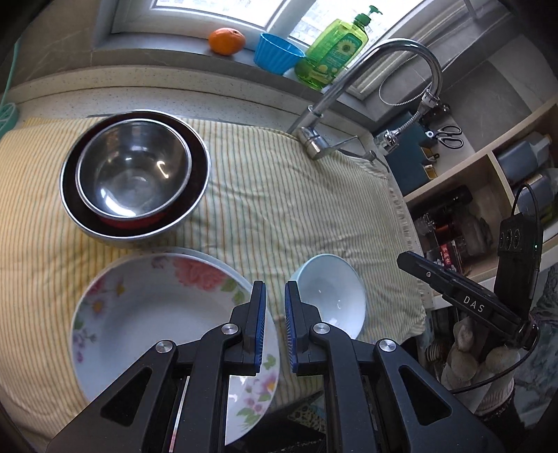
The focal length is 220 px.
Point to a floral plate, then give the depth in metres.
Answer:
(146, 313), 0.148 metres

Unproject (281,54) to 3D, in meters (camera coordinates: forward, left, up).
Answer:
(0.323, -0.012, 0.358)

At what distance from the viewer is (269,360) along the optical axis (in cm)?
16.7

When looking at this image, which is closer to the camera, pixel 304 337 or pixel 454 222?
pixel 304 337

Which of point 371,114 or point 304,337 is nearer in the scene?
point 304,337

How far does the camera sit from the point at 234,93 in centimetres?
39.7

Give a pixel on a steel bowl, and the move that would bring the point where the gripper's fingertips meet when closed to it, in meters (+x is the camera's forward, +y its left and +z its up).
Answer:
[136,167], offset (0.041, 0.136, 0.098)

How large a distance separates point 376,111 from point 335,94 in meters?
0.40

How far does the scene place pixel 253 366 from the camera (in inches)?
2.59

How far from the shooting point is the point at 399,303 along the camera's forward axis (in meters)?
0.38

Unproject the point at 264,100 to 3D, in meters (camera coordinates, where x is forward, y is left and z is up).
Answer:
(0.436, 0.026, 0.309)

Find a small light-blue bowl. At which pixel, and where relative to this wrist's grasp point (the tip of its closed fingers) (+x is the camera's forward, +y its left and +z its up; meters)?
(331, 296), offset (0.124, -0.071, -0.047)

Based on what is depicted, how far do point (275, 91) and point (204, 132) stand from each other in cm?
24.0

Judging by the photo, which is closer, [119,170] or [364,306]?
[119,170]

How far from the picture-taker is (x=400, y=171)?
562 millimetres

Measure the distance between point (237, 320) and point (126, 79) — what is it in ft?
1.54

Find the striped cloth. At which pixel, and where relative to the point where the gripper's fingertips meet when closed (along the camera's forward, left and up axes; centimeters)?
[279, 194], offset (18.1, -0.6, 8.9)

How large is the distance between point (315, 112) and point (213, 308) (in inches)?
13.85

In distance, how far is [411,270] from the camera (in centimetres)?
18.1

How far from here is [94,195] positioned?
0.430 feet

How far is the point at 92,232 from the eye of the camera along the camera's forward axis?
11.1 centimetres
